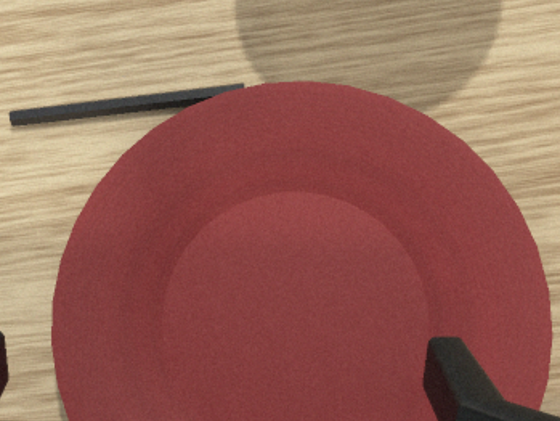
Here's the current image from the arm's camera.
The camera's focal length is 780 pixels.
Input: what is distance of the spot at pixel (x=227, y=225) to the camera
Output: 25.5 cm
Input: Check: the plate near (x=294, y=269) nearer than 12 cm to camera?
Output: nope
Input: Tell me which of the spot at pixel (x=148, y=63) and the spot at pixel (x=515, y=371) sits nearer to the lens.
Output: the spot at pixel (x=515, y=371)
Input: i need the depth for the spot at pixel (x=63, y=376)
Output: 23.4 cm
